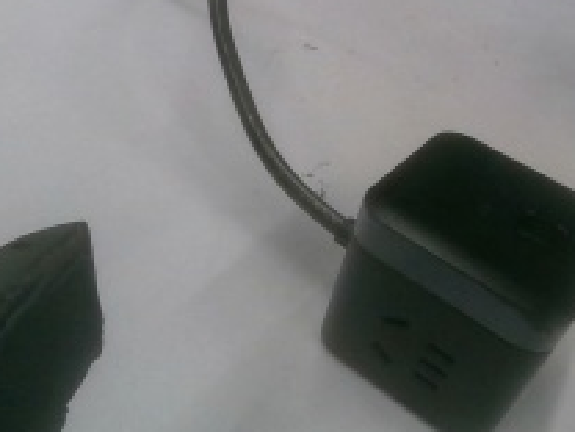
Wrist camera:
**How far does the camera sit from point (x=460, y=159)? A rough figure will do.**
0.18 m.

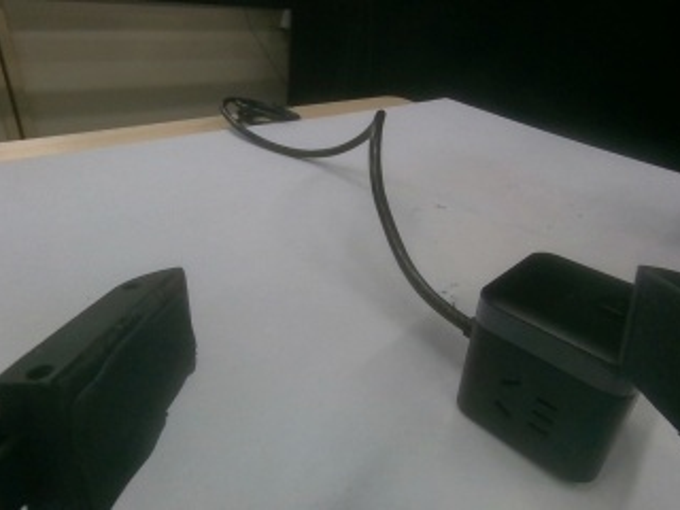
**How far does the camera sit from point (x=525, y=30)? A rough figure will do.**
0.84 m.

